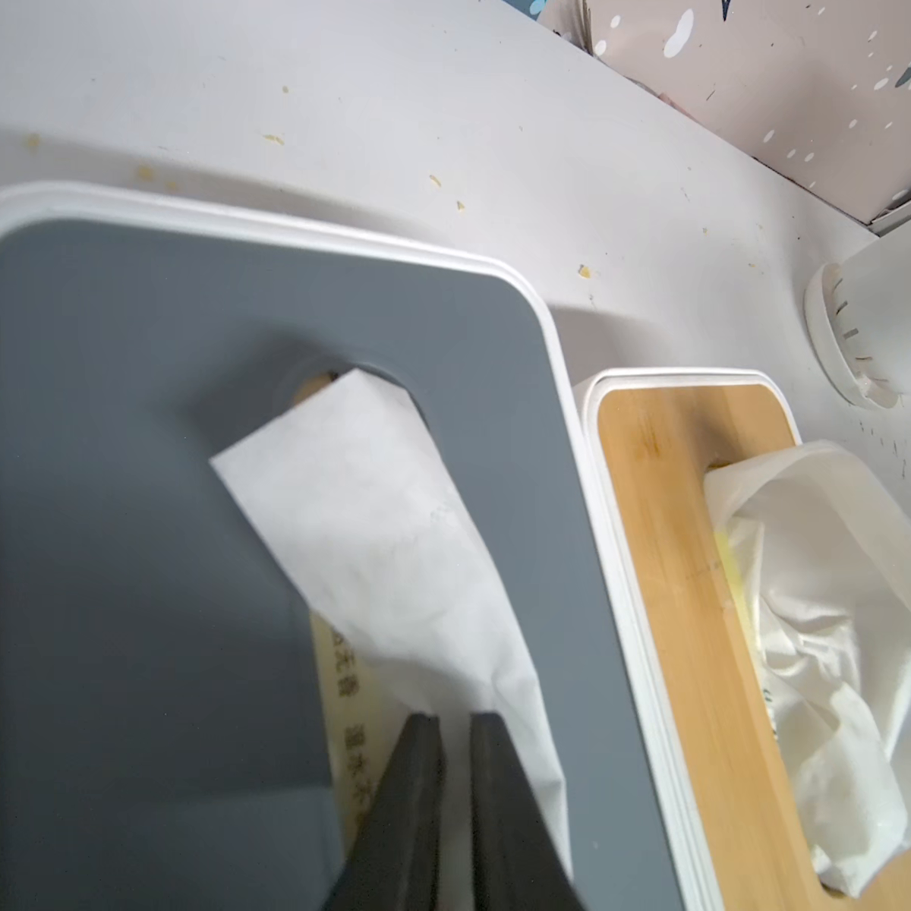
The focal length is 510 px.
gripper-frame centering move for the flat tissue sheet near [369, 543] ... 17 millimetres to the left, 29 millimetres up
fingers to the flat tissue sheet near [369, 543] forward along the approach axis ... 16 millimetres
